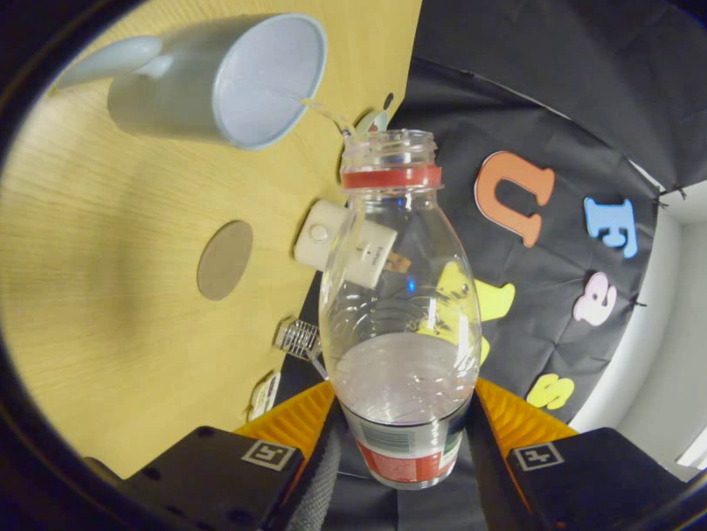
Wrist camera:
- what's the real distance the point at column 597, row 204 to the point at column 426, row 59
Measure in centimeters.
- ~95.7 cm
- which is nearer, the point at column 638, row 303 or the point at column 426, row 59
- The point at column 426, row 59 is closer to the camera.
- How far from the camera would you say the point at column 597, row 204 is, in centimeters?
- It's roughly 84.1 cm from the lens.
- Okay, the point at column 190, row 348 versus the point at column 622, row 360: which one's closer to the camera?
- the point at column 190, row 348
